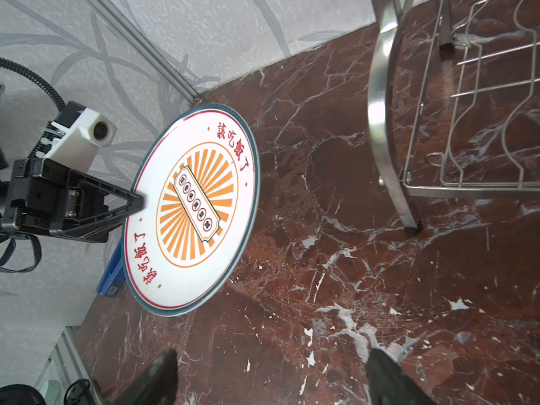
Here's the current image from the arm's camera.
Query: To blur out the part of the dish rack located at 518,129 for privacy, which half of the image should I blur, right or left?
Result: Right
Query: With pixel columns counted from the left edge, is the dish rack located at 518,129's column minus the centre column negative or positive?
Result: Positive
